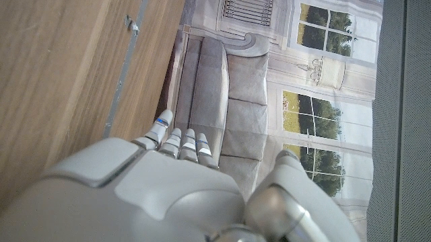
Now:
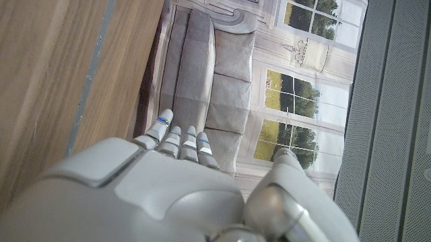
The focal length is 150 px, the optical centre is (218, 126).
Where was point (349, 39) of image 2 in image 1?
[366, 54]
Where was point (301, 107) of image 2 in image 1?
[322, 129]
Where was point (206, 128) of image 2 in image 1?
[222, 155]
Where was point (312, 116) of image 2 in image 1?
[334, 137]
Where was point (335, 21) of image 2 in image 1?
[350, 38]
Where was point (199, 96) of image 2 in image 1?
[213, 123]
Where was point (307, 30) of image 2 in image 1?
[321, 48]
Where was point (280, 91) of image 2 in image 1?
[298, 113]
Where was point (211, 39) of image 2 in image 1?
[224, 64]
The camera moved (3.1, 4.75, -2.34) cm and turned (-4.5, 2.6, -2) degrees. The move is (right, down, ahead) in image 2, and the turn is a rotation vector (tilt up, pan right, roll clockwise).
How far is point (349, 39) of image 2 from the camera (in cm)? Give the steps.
In image 1: (366, 54)
Lens distortion: small, but non-square pixels can throw off triangulation
Depth by eye ≈ 66.9 cm
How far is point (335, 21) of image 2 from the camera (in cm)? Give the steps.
In image 1: (350, 38)
Lens distortion: small, but non-square pixels can throw off triangulation
Depth by eye ≈ 65.3 cm
